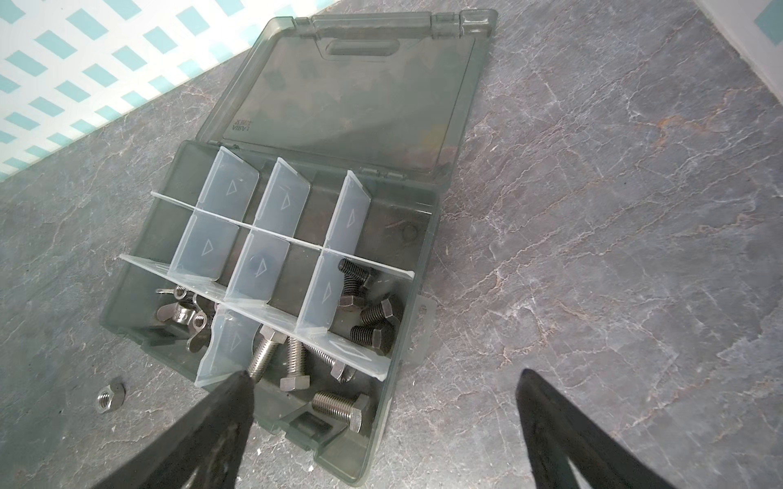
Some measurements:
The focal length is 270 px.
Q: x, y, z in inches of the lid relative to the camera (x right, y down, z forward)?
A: (-1.5, -6.0, 12.5)
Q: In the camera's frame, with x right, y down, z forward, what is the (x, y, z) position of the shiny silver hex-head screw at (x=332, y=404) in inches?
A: (-1.6, 5.0, 8.6)
